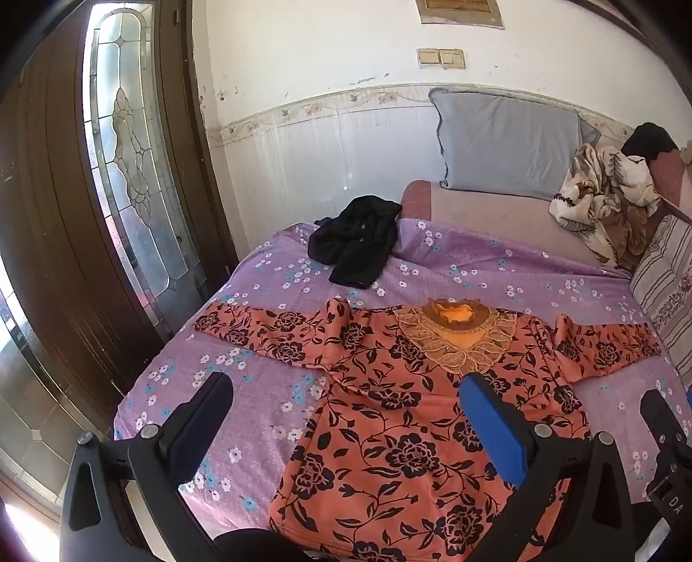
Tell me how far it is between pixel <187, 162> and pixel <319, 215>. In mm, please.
654 millimetres or so.
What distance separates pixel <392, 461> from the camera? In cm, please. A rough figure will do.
Roughly 31 centimetres.
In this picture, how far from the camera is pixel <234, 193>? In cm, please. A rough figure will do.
118 centimetres, roughly.
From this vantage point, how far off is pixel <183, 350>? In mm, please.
Pixel <183, 350> sits about 549 millimetres away.
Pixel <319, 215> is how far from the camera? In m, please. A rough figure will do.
That's 1.14 metres.
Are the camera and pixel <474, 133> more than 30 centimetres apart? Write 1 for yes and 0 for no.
1
